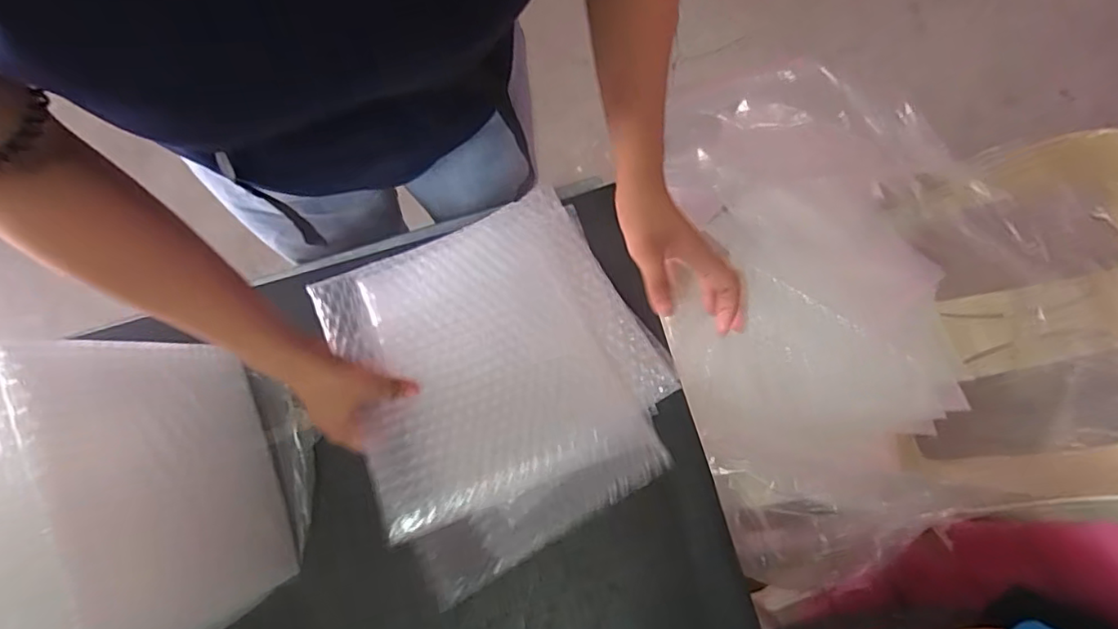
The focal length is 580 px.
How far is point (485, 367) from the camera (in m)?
0.546
